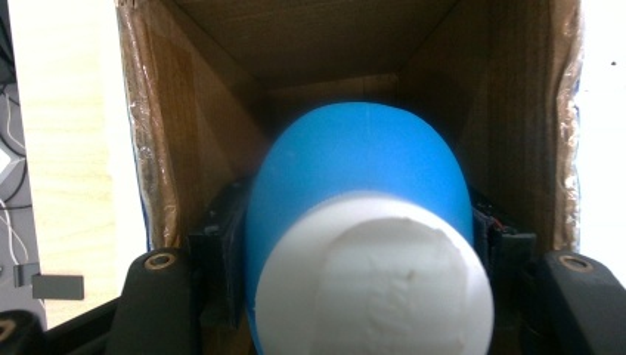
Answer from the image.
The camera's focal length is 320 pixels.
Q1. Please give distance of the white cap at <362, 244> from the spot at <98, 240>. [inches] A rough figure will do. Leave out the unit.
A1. 11

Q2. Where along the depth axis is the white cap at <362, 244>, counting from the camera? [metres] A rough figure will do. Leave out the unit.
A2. 0.06

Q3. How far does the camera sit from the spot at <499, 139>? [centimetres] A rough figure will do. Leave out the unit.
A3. 8

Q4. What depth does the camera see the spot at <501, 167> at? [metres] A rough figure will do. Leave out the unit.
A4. 0.08

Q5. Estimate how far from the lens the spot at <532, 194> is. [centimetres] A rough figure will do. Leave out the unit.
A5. 7

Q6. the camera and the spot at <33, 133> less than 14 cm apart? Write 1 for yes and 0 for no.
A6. 0

